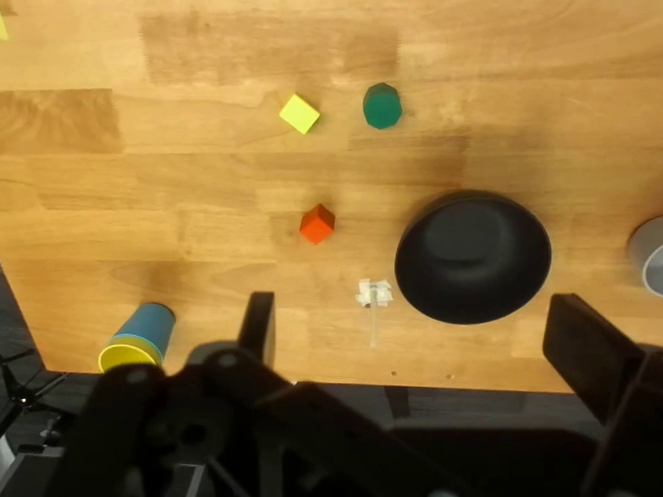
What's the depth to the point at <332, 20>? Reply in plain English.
The distance from the camera to the point at <332, 20> is 51.4 cm.
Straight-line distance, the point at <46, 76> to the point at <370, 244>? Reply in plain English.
A string stretched from the point at <46, 76> to the point at <370, 244> would measure 42.3 cm.
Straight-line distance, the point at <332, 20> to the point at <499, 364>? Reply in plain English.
The straight-line distance between the point at <332, 20> and the point at <499, 364> is 51.3 cm.
